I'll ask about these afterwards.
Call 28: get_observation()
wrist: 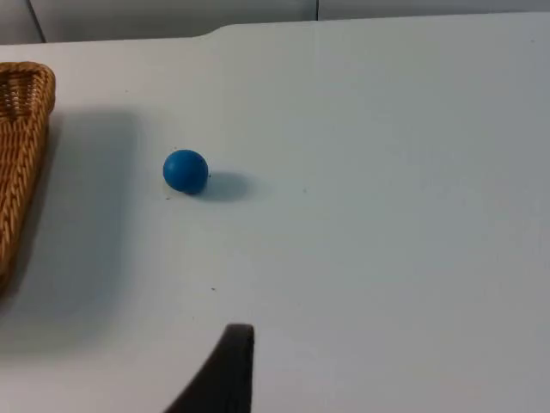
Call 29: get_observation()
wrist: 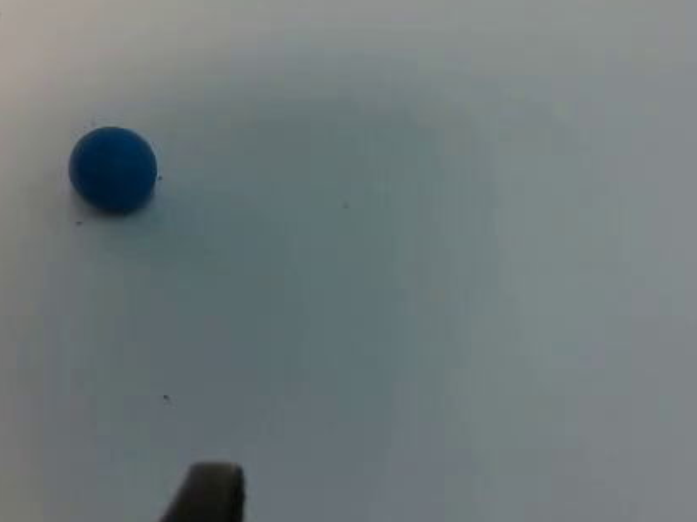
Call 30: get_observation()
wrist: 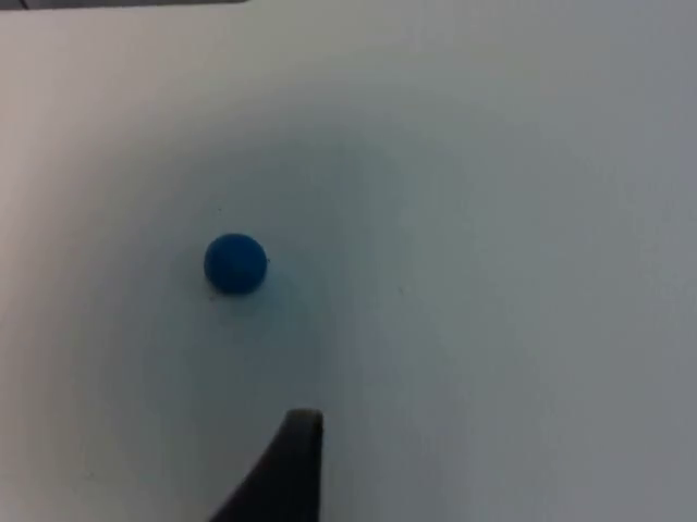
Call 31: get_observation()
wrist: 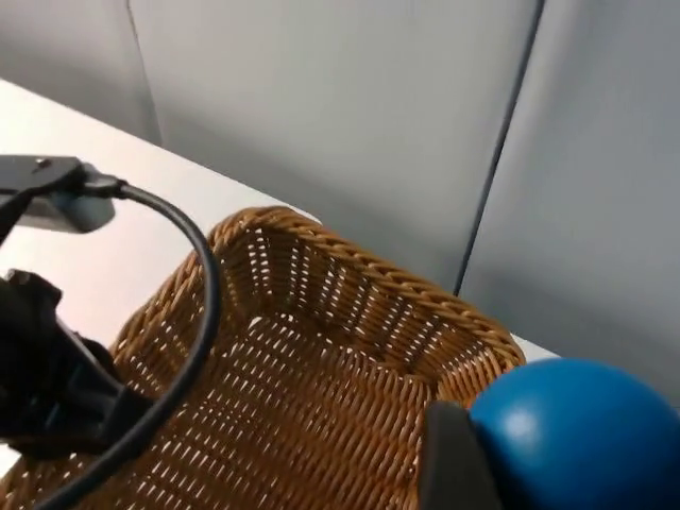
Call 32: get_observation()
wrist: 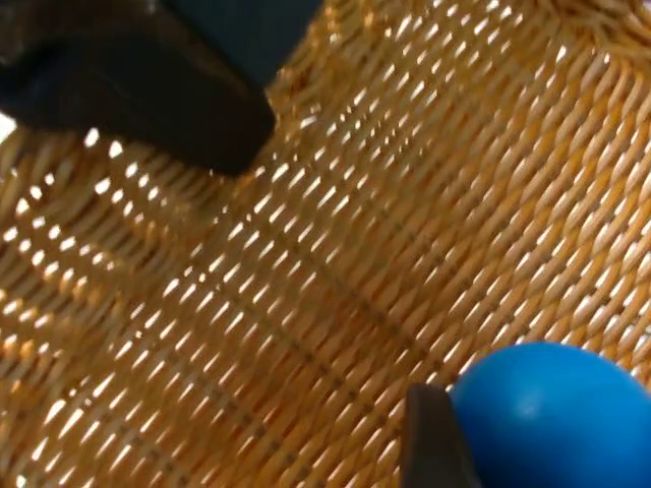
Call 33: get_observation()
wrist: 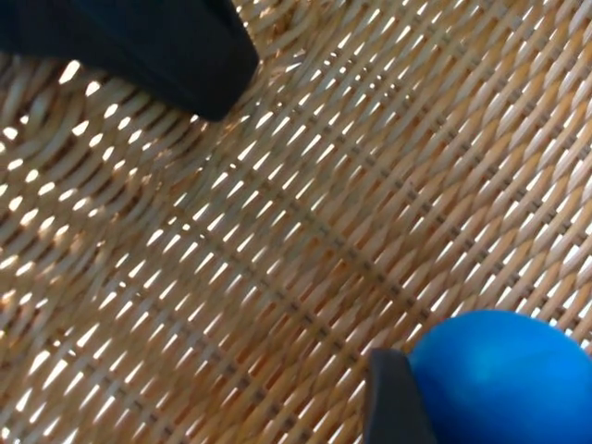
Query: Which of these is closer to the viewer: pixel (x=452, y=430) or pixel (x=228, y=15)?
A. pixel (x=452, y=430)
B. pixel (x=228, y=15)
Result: A. pixel (x=452, y=430)
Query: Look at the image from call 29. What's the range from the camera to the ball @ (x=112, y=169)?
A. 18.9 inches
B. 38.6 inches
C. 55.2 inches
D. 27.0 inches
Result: A. 18.9 inches
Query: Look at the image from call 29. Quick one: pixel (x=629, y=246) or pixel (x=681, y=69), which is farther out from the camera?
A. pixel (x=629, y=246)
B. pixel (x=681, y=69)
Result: B. pixel (x=681, y=69)
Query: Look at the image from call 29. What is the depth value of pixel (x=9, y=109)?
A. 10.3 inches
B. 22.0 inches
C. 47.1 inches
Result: B. 22.0 inches
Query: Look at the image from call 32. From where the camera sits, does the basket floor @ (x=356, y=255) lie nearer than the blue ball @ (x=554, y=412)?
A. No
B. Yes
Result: A. No
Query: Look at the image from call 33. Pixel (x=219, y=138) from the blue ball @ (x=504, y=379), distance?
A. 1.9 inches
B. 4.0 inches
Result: B. 4.0 inches
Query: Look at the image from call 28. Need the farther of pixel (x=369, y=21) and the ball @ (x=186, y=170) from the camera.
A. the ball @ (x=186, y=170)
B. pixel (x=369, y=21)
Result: B. pixel (x=369, y=21)
